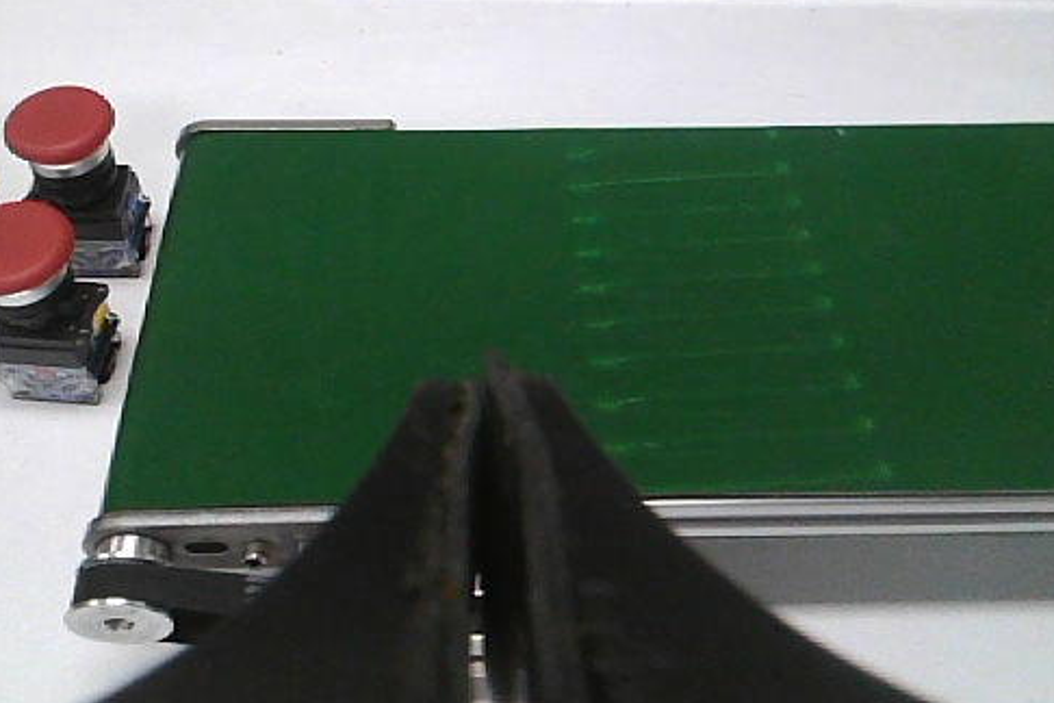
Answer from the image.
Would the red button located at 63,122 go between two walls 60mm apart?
Yes
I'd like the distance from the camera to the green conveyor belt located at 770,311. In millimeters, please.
About 339mm
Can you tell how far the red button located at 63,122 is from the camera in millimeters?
About 383mm
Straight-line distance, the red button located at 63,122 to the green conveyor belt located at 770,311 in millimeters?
About 254mm
